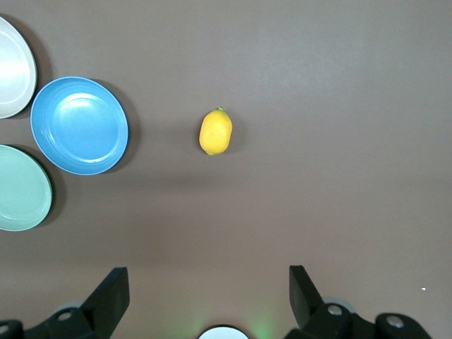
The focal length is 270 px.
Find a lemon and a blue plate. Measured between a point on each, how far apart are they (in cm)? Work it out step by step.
Lemon: pixel (215, 132), depth ≈ 50.7 cm
Blue plate: pixel (79, 121), depth ≈ 56.8 cm
Gap across the image ≈ 29.0 cm
Depth gap = 56.8 − 50.7 = 6.1 cm
Distance = √(gap across the image² + depth gap²) = √(29.0² + 6.1²) = 29.6 cm
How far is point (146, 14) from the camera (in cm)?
51.6
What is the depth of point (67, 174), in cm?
60.8
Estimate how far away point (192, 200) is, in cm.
61.3
